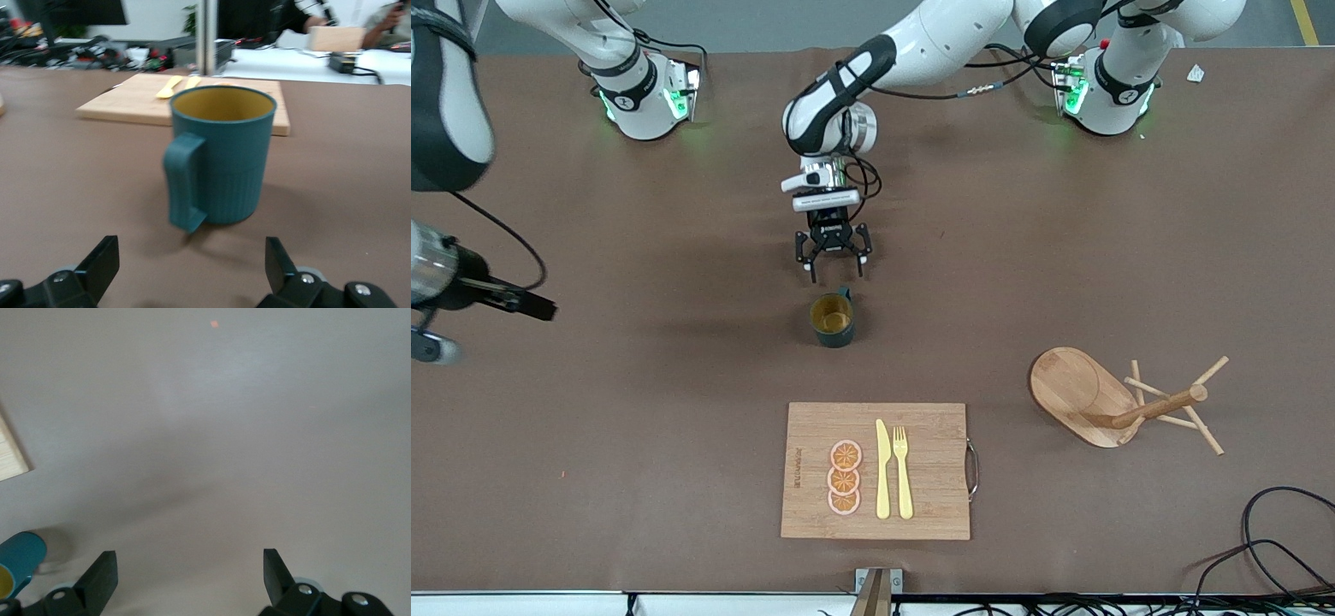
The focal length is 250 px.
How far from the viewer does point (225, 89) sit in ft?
0.73

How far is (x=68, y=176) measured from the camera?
268mm

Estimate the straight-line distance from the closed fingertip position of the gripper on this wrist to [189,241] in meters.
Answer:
0.03

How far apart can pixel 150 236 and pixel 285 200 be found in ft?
0.42

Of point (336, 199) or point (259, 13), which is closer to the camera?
point (336, 199)

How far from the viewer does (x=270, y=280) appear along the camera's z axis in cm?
13.7

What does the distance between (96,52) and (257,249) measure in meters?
0.76

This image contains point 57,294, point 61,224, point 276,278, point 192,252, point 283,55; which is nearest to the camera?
point 57,294

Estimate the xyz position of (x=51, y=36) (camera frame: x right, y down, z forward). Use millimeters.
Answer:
(-529, -407, 837)

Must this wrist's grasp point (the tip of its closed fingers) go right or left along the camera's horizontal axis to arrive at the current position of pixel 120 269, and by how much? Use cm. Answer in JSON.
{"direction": "left", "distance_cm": 5.1}

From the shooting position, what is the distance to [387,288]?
16.5 cm

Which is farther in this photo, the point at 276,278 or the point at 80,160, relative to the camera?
the point at 80,160

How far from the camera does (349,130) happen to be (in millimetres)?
377

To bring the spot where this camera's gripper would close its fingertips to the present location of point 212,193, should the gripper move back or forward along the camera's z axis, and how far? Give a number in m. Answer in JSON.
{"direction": "forward", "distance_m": 0.028}

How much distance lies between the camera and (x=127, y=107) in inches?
15.81

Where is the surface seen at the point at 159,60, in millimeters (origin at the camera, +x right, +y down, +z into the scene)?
(-143, -284, 733)

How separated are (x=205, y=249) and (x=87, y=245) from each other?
0.09 m

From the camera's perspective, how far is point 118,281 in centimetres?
16.8

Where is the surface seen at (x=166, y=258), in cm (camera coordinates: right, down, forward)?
(-3.1, 7.6, 18.3)

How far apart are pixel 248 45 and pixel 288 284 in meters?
1.18

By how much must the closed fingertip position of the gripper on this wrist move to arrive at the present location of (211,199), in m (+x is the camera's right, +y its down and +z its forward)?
(0.013, -0.028, 0.032)

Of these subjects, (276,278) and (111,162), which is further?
(111,162)

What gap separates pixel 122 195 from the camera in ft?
0.80

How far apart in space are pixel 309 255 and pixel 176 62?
67.6cm

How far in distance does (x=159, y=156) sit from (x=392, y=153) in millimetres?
298

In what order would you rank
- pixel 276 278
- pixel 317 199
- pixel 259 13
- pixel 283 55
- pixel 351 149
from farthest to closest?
pixel 259 13
pixel 283 55
pixel 351 149
pixel 317 199
pixel 276 278

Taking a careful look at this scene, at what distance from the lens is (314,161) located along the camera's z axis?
29.9 centimetres
